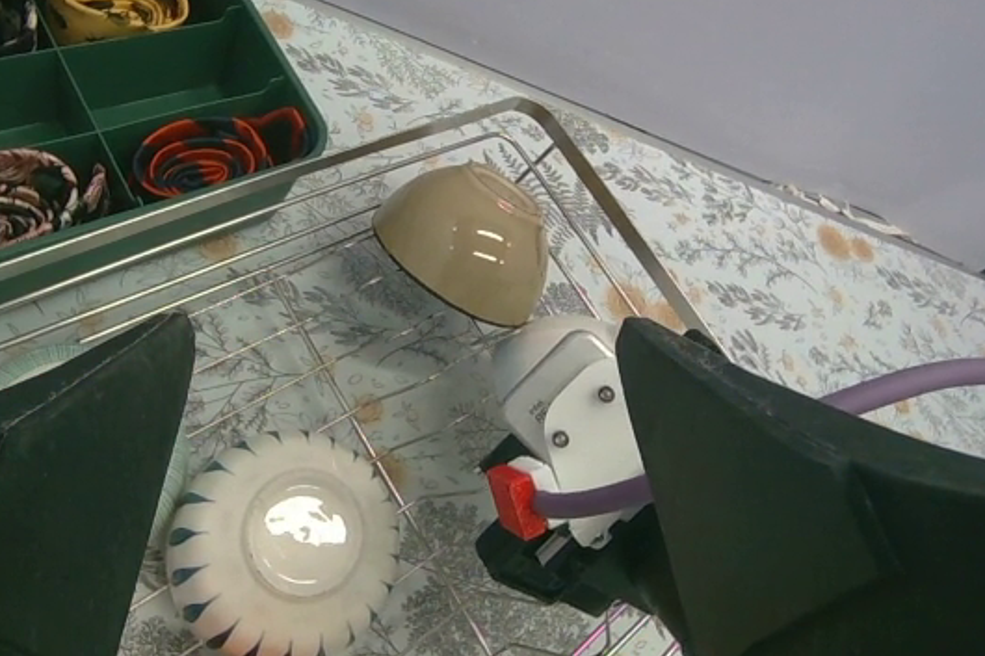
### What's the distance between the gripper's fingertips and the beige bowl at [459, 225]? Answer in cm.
25.3 centimeters from the fingertips.

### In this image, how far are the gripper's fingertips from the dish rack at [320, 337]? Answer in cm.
31.8 centimeters from the fingertips.

